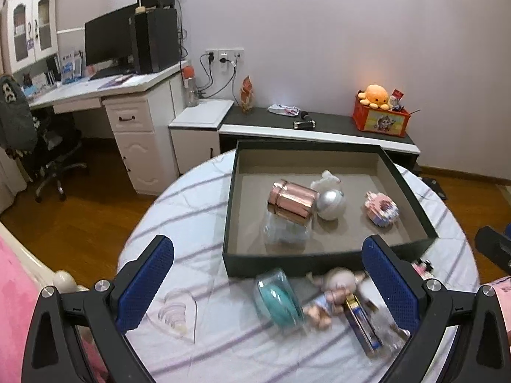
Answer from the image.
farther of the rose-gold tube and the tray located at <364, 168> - The tray.
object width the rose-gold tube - 55 mm.
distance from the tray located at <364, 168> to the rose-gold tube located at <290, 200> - 251 mm.
